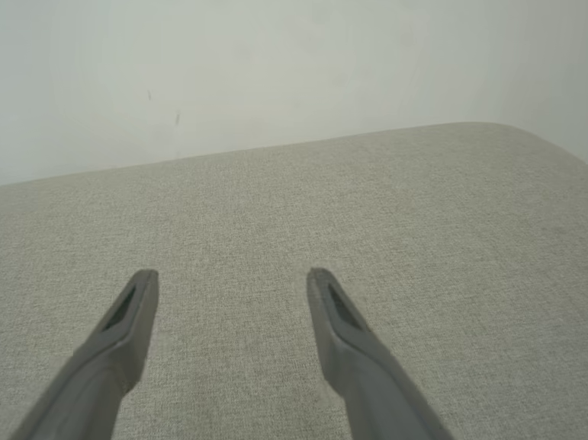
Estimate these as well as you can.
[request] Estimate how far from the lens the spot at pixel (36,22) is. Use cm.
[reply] It's 44.6 cm away.
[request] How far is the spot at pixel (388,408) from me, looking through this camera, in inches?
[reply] Roughly 2.7 in from the viewpoint.
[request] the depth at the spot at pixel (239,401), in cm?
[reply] The camera is 17.8 cm from the spot at pixel (239,401).
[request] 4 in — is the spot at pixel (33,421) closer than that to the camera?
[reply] Yes
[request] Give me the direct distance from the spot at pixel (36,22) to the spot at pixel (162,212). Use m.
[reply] About 0.361 m.
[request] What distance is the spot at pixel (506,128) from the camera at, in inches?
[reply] 19.1 in, roughly.
